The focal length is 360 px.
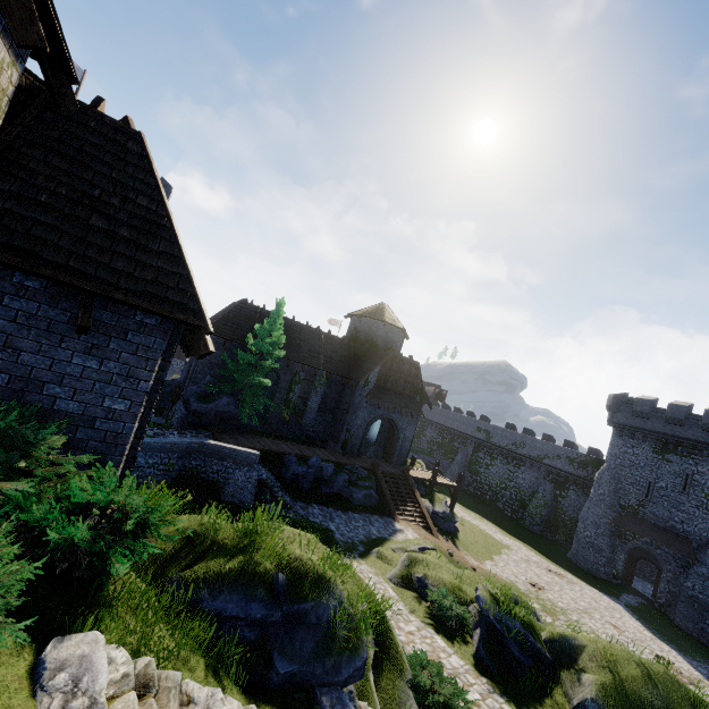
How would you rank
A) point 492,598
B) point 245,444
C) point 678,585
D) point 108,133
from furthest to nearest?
point 678,585
point 245,444
point 492,598
point 108,133

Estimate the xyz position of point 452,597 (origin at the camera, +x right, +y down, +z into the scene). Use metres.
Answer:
(3.78, 9.44, 14.08)

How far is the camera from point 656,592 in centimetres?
3036

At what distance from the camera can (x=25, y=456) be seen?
13.9 feet

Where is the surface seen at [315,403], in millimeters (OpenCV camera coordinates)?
(-3238, 4101, 30329)

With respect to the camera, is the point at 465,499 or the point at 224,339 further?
the point at 465,499

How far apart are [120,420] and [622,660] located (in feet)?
53.4

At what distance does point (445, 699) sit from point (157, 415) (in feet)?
88.2

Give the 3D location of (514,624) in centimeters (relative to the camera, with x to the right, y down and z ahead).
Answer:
(534, 903, 1211)

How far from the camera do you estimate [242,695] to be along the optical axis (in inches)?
210

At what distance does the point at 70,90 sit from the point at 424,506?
27228 mm

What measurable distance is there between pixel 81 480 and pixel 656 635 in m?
35.2

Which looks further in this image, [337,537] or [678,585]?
[678,585]

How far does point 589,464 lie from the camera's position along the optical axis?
3950cm

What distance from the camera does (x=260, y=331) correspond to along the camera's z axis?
24760mm

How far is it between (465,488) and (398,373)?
30754 mm

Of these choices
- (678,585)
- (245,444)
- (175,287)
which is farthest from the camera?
(678,585)

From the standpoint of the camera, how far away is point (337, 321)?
72.9 m

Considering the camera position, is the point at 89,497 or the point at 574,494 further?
the point at 574,494

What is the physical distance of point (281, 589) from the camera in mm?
6622

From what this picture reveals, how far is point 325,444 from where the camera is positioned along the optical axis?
30922 millimetres

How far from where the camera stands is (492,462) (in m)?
50.1

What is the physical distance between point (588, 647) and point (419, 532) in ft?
39.2
